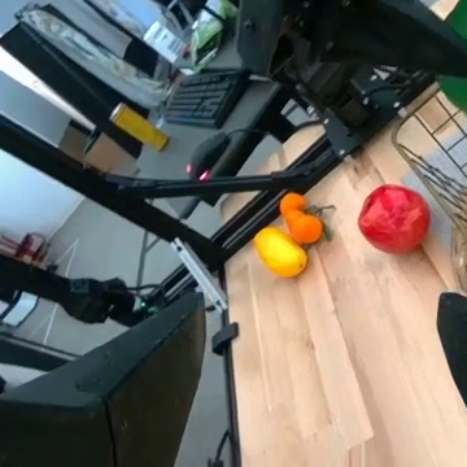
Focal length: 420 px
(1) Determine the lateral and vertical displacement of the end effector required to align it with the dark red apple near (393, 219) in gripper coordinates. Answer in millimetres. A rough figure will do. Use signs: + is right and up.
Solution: (+105, -89)
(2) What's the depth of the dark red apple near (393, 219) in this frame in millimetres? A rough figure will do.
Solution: 465
